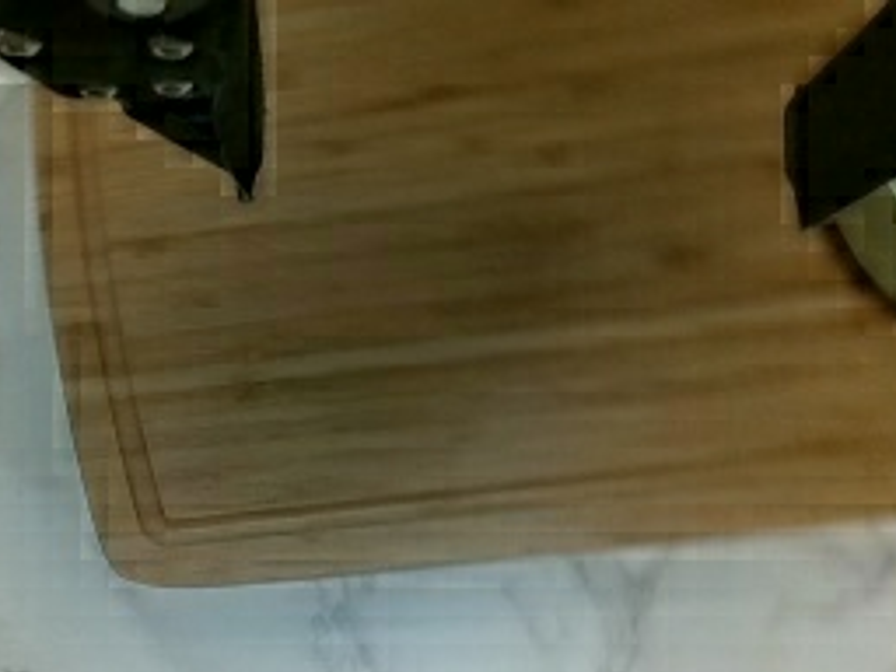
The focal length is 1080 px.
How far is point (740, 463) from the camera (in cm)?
37.1
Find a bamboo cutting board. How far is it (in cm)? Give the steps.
Position in the image: (526, 351)
Opposite edges: (54, 314), (827, 235)
Size in the image = √((827 − 54)² + (314 − 235)²) = 777 px
Actual size ≈ 27.7 cm
Distance from the camera = focal length × actual size / size in the image = 1080 × 27.7 / 777 = 38.5 cm
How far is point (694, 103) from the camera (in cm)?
39.5
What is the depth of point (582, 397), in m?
0.377
